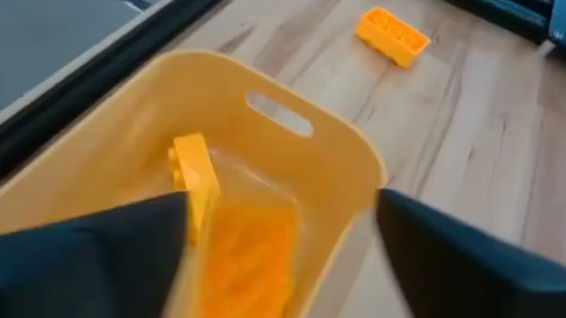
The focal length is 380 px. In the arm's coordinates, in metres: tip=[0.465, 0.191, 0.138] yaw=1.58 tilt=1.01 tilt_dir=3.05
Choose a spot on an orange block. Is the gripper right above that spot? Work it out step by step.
Orange block: pixel (192, 167)
Where the gripper would land: (232, 313)
Gap right in the image ≈ -0.031 m
Gap up in the image ≈ 0.076 m
Image right, in the arm's axes = (cos(yaw), sin(yaw)) = (cos(1.58), sin(1.58)) = (-0.009, 1.000)
Image up, in the arm's axes = (-sin(yaw), cos(yaw)) = (-1.000, -0.009)
Move = gap right × image right + gap up × image up = -0.031 × (-0.009, 1.000) + 0.076 × (-1.000, -0.009) = (-0.076, -0.032) m
New position = tip + move = (0.465, 0.191) + (-0.076, -0.032) = (0.389, 0.159) m
Length of the move = √((-0.076)² + (-0.032)²) = 0.082 m
Lined up (within 0.02 m)? 0.082 ≥ 0.02, so no
